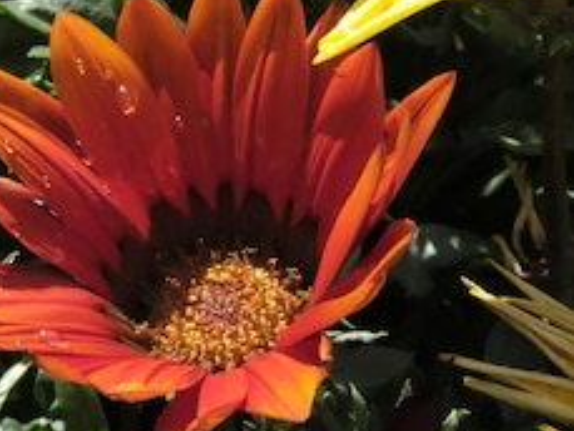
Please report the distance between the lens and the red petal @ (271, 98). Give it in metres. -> 0.515
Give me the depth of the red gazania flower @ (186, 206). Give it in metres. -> 0.530
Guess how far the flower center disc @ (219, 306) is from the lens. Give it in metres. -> 0.524
